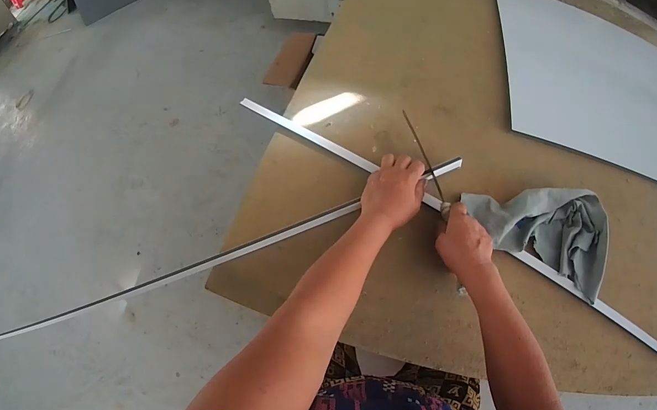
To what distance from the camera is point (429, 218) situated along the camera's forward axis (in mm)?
513

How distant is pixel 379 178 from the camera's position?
1.647 ft

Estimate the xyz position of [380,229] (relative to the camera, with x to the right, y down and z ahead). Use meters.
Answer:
(0.069, 0.033, 0.454)

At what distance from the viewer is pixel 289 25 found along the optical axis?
171.3 centimetres

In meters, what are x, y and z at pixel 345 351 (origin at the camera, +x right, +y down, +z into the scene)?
(0.031, 0.249, 0.537)

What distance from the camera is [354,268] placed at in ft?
1.235

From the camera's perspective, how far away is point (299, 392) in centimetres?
23.7

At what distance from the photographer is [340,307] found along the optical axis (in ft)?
1.105

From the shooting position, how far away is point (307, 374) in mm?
258

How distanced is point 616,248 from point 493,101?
40.4cm

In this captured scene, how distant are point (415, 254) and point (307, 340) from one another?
0.271 meters

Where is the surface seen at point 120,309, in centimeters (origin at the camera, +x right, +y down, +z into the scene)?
(-79.0, 41.2, 108.2)

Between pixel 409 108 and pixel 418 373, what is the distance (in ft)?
1.566

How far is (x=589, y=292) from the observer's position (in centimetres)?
43.1

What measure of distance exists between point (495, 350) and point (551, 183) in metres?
0.354

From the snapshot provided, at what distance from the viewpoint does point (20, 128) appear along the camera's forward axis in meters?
1.796
